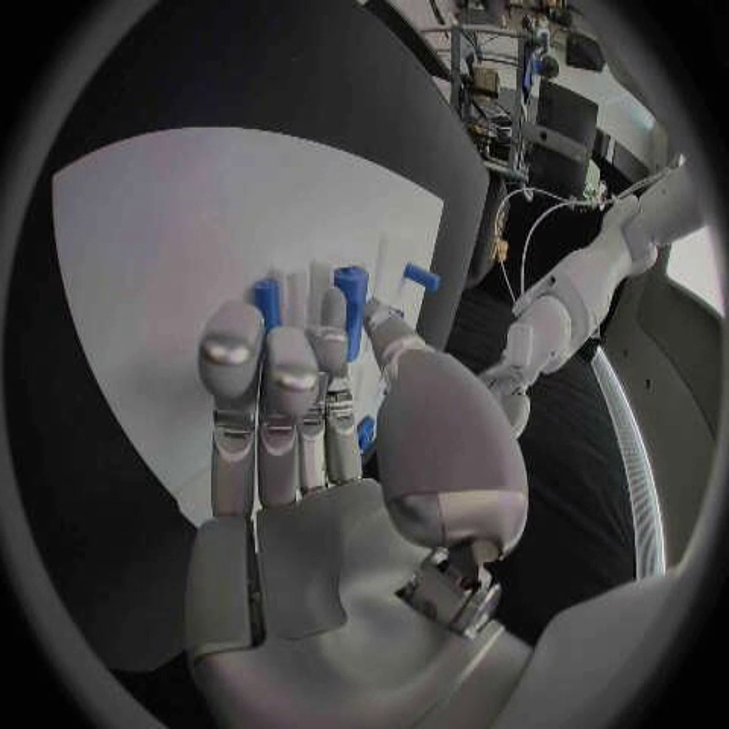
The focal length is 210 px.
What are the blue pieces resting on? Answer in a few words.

A white board-like surface

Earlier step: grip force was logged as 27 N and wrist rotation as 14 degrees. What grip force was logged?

The logged grip force was 27 N.

Tell which is farther away: the spot at (190,237) or the blue peg at (353,293). Tell me briefly.

The blue peg at (353,293) is further away.

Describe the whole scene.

A grey robotic hand reaches over a white surface holding several blue and white pieces. Another robot arm is visible on the right, with dark surfaces around it. Racks, cables and other equipment are in the background.

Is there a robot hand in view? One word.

Yes

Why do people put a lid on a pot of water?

A lid traps heat and steam, so the water boils faster.

Depth estimate for the spot at (325,192), please. Tell me briefly.

Somewhere near 0.123 meters.

